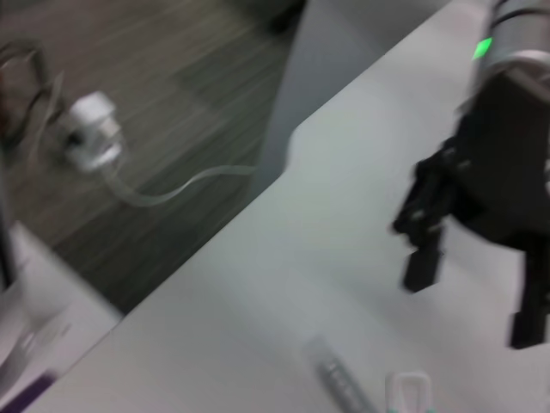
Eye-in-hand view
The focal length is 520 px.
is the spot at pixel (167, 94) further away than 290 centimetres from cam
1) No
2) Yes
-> 1)
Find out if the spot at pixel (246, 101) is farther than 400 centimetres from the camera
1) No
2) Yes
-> 1)
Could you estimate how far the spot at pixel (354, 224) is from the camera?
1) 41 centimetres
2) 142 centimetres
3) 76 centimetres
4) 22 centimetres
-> 1)
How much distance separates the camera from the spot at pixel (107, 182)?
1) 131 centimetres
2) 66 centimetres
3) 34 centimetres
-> 1)
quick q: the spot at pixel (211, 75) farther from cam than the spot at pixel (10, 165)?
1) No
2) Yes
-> 2)
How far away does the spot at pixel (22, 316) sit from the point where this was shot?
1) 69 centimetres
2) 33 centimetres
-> 1)
